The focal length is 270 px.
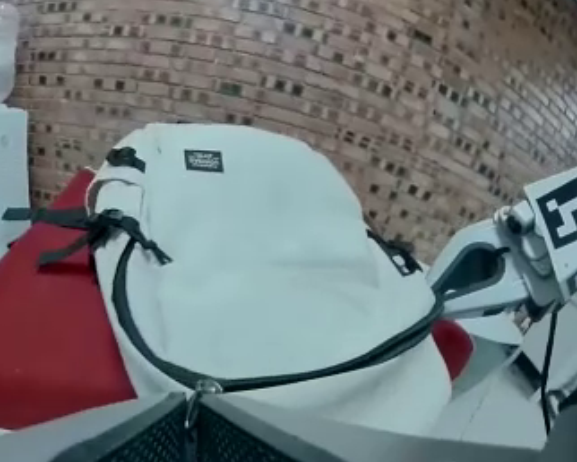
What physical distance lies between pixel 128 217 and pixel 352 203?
27.3cm

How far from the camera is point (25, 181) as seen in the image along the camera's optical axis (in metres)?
0.87

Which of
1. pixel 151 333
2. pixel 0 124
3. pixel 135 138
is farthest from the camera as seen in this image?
pixel 0 124

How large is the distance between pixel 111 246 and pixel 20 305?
0.10m

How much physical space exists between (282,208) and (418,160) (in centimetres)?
120.5

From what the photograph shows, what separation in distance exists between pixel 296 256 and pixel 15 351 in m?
0.26

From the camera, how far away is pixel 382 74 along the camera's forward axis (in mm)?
1138

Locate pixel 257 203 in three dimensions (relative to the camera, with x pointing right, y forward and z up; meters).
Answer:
(-0.033, 0.301, 0.031)

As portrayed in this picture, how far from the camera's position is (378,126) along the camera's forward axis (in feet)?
4.00

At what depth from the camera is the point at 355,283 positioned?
28.6 centimetres

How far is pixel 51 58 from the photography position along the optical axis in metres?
0.82

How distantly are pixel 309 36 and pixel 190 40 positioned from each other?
47.2 cm

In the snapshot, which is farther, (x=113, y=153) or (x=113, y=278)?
(x=113, y=153)

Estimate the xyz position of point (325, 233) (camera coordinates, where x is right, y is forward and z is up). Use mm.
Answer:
(42, 322, -3)

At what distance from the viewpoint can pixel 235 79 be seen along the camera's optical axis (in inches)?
41.32

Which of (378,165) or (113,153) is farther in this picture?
(378,165)

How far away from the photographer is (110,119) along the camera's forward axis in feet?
3.26

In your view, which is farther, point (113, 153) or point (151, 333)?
point (113, 153)

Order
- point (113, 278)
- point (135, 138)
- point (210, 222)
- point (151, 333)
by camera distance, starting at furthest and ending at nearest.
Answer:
point (135, 138), point (210, 222), point (113, 278), point (151, 333)

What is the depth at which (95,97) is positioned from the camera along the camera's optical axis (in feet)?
3.10

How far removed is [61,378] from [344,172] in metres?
1.27

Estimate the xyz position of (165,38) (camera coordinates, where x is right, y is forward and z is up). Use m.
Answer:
(-0.435, 0.929, 0.815)

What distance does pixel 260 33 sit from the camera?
999 millimetres
